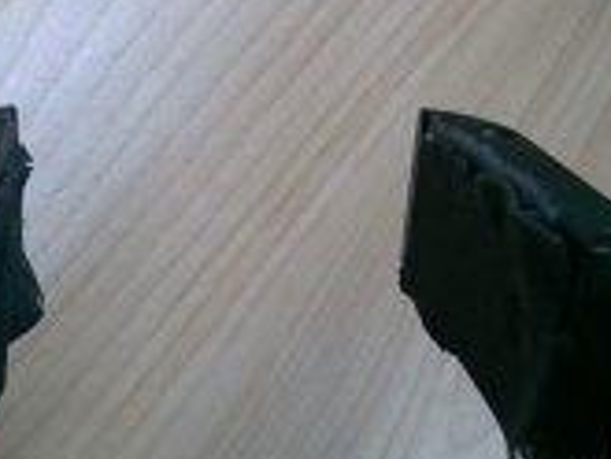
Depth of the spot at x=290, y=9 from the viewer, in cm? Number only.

19.0

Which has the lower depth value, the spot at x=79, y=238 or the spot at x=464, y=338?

spot at x=464, y=338

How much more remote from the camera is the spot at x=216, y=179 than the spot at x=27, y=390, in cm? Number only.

2.7

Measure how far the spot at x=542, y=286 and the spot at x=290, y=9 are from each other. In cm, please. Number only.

12.4

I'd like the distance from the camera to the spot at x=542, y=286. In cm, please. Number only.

8.4

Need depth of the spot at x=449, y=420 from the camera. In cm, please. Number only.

17.9

